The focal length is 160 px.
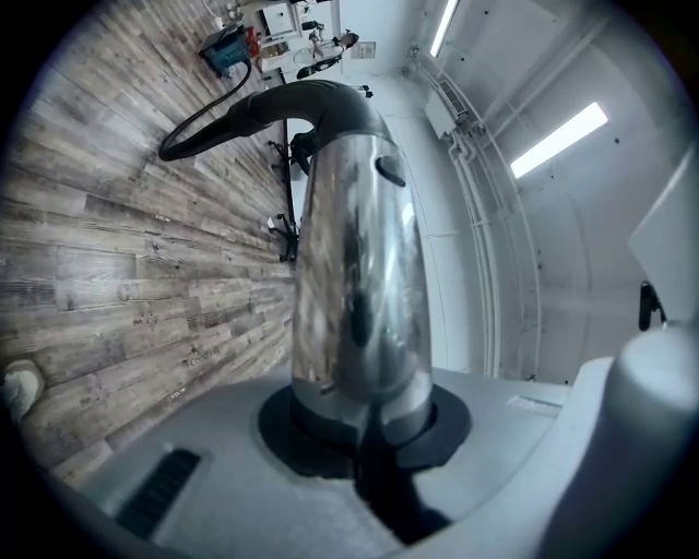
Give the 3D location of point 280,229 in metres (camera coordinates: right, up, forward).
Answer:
(-0.905, 0.548, 1.908)

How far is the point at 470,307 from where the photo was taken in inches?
92.11

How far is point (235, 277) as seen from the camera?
1.00m

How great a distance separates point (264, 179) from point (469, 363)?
4.07 m

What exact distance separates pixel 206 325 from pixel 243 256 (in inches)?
24.10

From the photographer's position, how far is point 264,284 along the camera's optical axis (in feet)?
4.60

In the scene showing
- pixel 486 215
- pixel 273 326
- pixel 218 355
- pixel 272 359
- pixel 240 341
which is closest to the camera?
pixel 218 355

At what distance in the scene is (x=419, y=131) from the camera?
7.867ft

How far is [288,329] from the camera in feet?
5.60

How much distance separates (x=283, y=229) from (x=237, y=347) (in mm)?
1593

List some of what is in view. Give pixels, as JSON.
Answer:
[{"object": "chrome wand", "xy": [355, 274]}, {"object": "hose", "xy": [209, 138]}]

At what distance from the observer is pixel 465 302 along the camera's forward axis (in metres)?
2.34

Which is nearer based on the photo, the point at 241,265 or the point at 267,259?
the point at 241,265

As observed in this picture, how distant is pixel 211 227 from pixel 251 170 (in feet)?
3.02

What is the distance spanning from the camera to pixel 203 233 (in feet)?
2.45

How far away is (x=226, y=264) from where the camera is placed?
93.0cm

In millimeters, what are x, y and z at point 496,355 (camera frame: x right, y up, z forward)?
(2030, -1160, 1784)

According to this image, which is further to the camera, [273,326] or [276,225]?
[276,225]
